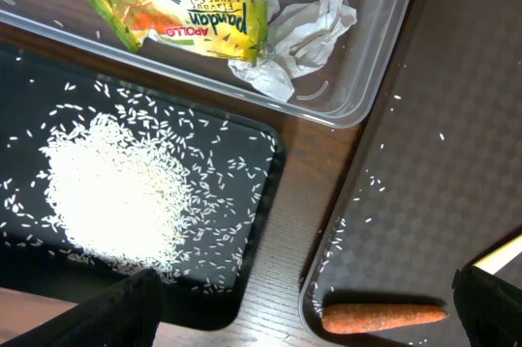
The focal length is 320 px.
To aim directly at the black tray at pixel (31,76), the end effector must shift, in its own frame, up.
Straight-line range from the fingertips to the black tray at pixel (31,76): 11.8 inches.
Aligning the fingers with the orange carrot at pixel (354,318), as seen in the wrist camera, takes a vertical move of 7.6 inches down.
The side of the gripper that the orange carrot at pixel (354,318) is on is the right.
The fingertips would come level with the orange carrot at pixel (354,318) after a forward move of 5.7 inches.
